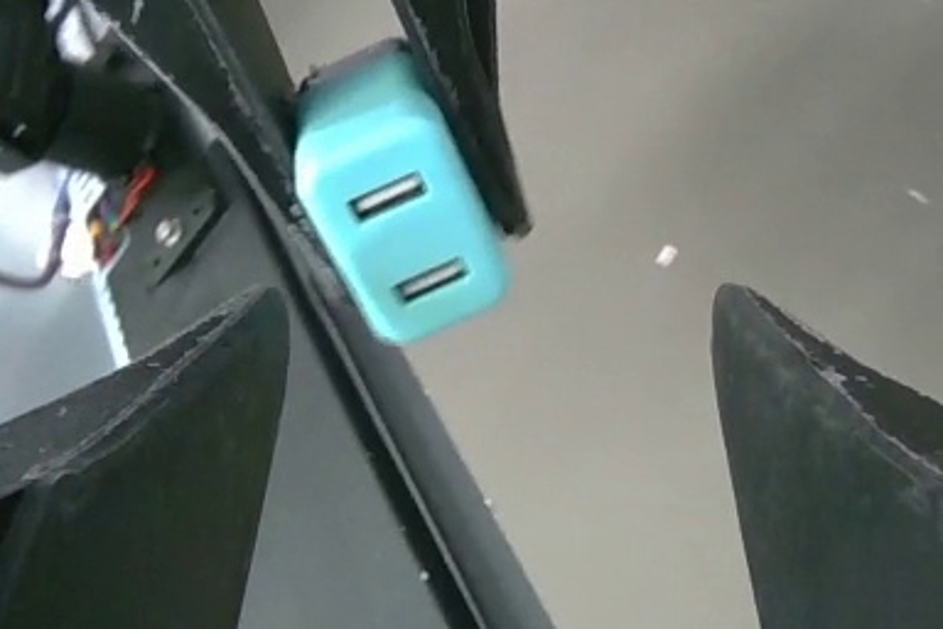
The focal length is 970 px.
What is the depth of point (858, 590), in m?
0.086
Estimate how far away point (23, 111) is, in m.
0.482
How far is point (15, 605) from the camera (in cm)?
6.7
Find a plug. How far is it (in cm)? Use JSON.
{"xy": [389, 195], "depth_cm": 15.6}
